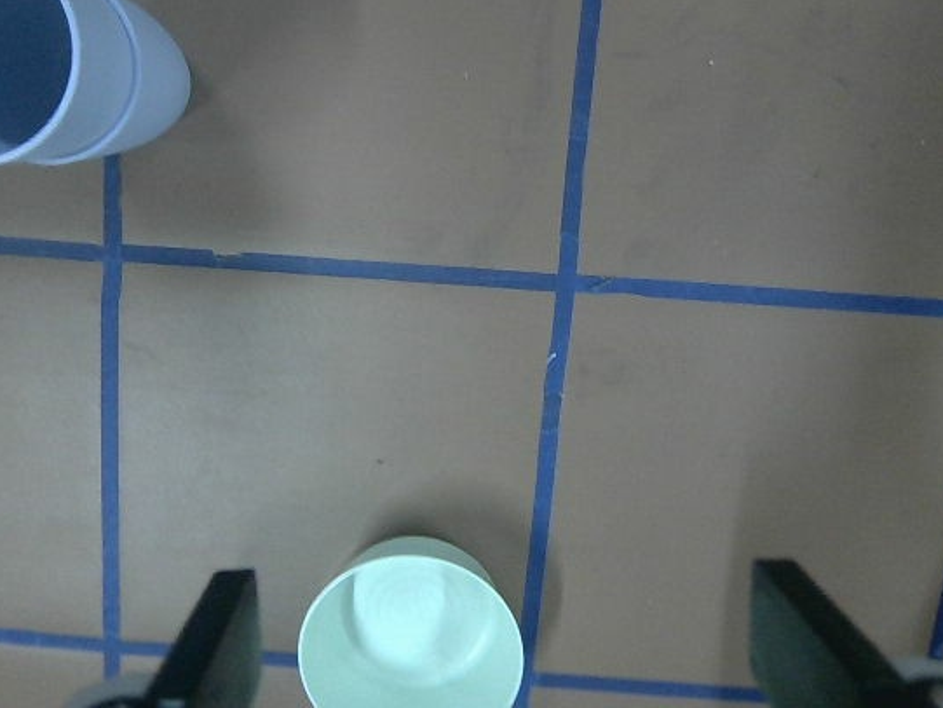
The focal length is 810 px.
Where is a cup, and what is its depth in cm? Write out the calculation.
Pixel: (413, 628)
Edge pixels: (304, 622), (515, 622)
Size in the image = 515 − 304 = 211 px
Actual size ≈ 10.9 cm
Distance = focal length × actual size / size in the image = 810 × 10.9 / 211 = 41.8 cm
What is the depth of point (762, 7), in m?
0.396
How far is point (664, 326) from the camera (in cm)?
42.7
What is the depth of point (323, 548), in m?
0.454
